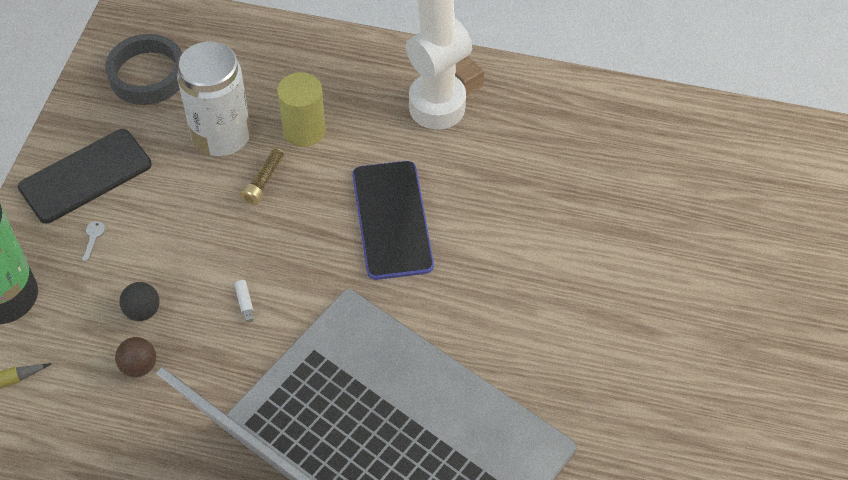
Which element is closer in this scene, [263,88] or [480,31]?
[263,88]

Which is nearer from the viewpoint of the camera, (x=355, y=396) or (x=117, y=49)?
(x=355, y=396)

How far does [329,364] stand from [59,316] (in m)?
0.31

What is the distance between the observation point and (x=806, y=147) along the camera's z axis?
5.054 ft

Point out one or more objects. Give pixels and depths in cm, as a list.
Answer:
- cylinder (301,109): 147.6 cm
- phone (392,220): 146.5 cm

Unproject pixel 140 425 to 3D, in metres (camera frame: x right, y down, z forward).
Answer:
(-0.296, 0.194, 1.328)

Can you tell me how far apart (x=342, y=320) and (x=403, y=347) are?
0.245 feet

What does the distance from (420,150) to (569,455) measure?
43.0cm

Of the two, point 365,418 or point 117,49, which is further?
point 117,49

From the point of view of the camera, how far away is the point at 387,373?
135.1 cm

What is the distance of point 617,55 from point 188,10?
1.19 meters

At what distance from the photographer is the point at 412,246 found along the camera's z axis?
1446 mm

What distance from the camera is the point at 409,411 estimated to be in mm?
1327

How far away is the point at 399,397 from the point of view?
1.34 metres

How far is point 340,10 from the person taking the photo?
267.0 centimetres

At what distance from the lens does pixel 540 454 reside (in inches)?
51.24

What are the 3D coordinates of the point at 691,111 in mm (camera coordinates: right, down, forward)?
(330, -159, 1570)

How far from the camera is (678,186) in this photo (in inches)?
59.30
